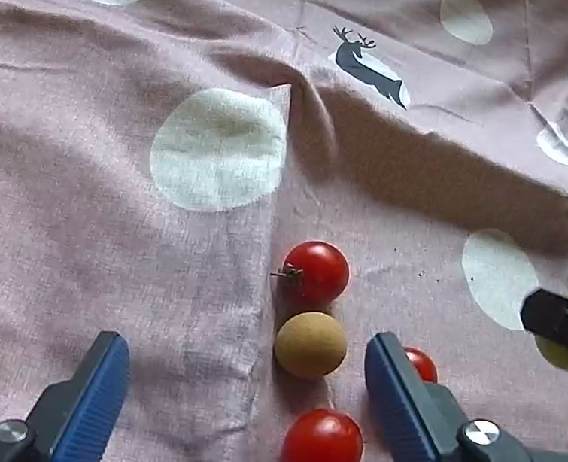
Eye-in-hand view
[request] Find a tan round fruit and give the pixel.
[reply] (311, 342)
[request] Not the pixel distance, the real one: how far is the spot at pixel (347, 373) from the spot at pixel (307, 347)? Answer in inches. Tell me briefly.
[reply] Approximately 1.3 in.
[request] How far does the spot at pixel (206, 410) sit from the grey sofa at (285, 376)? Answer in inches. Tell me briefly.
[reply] I can't find the grey sofa in this picture.
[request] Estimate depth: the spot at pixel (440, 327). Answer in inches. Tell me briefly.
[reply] That's 8.8 in.
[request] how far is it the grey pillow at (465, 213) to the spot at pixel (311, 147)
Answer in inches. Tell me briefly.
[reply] I can't find the grey pillow in this picture.
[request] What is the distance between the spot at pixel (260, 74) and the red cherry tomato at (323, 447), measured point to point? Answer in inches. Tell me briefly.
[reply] My estimate is 7.4 in.
